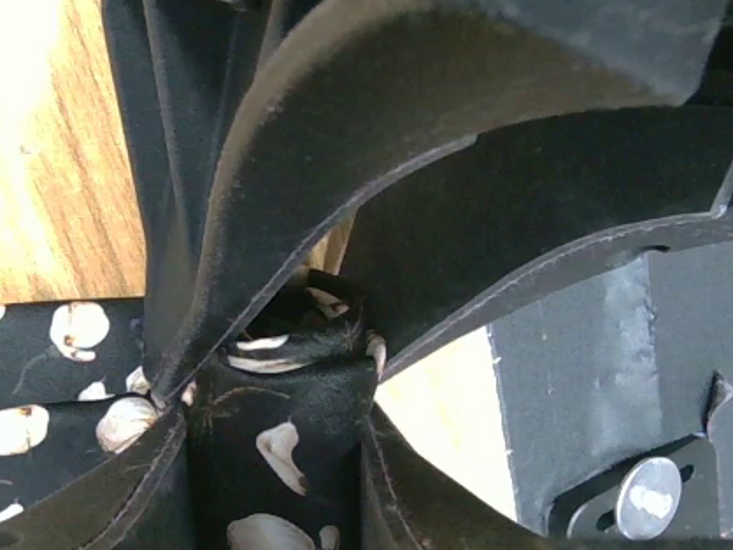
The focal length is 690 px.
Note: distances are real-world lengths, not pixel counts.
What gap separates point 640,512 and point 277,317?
0.17 metres

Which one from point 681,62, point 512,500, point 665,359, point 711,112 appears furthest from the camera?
point 665,359

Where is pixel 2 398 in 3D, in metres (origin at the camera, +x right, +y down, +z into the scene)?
(-0.072, 0.024, 0.128)

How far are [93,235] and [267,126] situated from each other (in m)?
0.09

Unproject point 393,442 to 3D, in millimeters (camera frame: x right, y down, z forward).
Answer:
(4, 27, 111)

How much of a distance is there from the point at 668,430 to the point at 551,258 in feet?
0.53

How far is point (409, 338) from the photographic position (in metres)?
0.13

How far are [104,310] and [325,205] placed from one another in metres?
0.08

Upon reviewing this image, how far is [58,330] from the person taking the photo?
0.13 metres

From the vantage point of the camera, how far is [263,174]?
7.3 cm

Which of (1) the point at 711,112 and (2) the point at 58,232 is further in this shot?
(2) the point at 58,232

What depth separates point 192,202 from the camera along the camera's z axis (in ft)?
0.35

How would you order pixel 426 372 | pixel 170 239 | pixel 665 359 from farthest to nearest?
pixel 665 359, pixel 426 372, pixel 170 239

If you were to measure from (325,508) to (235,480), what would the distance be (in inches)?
0.60

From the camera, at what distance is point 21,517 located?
0.08m

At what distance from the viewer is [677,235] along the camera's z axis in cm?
10.1

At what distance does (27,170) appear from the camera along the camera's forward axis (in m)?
0.13

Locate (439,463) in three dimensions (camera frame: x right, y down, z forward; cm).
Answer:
(2.0, 5.3, 19.3)

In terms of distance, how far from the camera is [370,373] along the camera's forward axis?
0.12m

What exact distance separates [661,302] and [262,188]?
18.5 cm

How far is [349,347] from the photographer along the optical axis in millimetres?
116

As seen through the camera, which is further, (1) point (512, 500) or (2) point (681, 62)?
(1) point (512, 500)

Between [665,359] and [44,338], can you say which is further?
[665,359]
